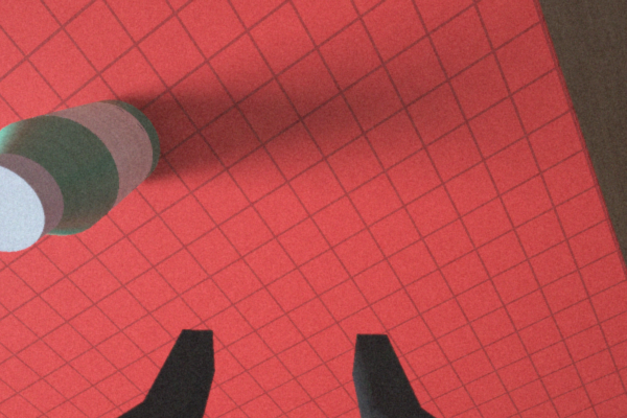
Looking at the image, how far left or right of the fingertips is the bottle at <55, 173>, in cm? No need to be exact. Close to 8 centimeters to the left.
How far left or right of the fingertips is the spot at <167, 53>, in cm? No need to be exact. Best guess: 6 centimeters to the left.
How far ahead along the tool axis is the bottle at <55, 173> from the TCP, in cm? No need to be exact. Close to 4 centimeters.
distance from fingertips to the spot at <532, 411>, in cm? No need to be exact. It measures 29 centimeters.
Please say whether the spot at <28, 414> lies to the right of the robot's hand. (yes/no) no
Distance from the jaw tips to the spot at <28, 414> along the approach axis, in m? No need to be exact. Approx. 0.14 meters.
